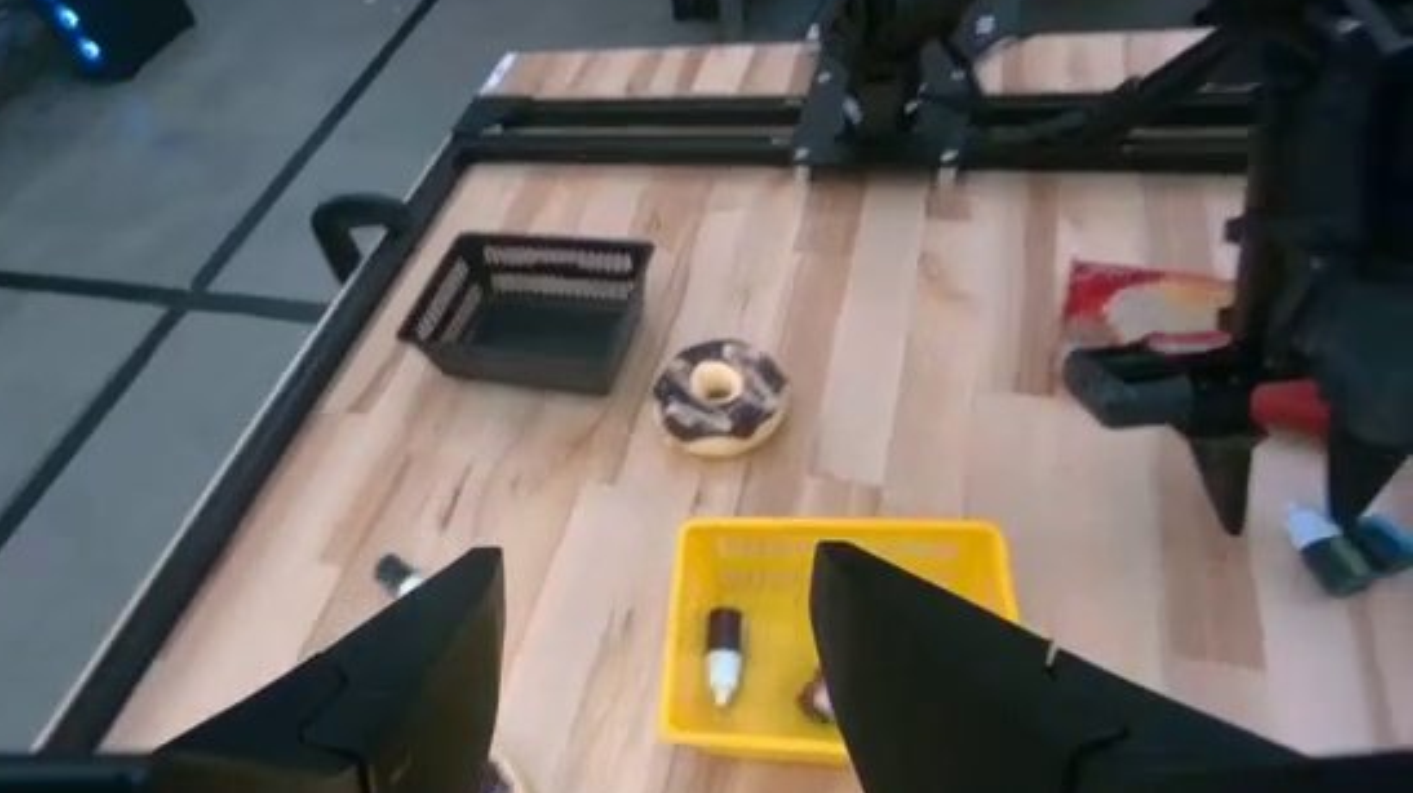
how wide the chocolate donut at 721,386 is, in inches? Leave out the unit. 3.1
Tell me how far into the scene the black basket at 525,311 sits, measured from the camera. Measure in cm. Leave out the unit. 63.7
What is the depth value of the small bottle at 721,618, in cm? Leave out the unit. 43.5
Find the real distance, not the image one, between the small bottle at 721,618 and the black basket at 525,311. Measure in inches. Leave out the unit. 11.9
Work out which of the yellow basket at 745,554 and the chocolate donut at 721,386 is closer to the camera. yellow basket
